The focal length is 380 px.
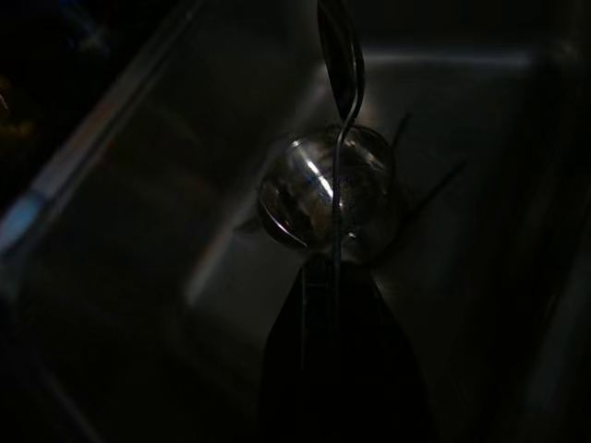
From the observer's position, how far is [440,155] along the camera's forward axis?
1.192 feet

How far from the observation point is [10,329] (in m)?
0.268

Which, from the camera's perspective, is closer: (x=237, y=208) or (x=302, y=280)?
(x=302, y=280)

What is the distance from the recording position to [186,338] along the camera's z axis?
0.371 m

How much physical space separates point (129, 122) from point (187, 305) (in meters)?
0.189

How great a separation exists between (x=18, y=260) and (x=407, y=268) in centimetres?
30.4

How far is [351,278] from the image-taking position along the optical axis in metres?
0.088

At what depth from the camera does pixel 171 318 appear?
15.14 inches

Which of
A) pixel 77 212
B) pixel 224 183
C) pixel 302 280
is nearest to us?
pixel 302 280

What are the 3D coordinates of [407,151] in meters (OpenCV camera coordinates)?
(0.109, -0.067, 0.380)

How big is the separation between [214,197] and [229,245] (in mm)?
56

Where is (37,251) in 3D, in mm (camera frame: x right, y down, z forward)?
(-207, 27, 293)

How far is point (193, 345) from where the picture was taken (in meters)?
0.364

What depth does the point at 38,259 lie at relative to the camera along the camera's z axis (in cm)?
29.4

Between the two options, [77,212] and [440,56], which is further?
[440,56]

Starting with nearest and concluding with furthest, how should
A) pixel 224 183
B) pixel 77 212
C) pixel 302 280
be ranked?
pixel 302 280 → pixel 77 212 → pixel 224 183

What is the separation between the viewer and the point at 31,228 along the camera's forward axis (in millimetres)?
289

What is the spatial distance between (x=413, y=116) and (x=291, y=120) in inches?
5.72

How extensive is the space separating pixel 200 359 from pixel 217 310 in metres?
0.049

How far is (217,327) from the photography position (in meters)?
0.368

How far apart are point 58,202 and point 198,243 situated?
14.3cm

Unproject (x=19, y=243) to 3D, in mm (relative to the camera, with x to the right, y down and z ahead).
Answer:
(-214, 20, 284)
